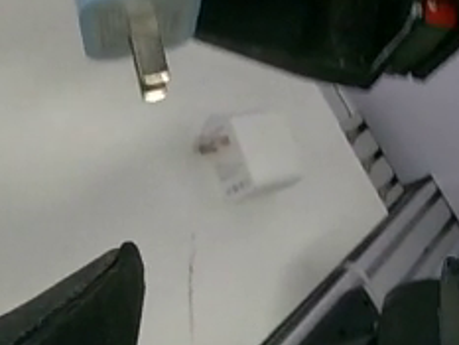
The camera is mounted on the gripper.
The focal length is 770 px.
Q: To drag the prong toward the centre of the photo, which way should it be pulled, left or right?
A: right
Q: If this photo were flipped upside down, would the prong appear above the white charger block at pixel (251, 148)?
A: no
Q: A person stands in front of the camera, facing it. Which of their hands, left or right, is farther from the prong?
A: left
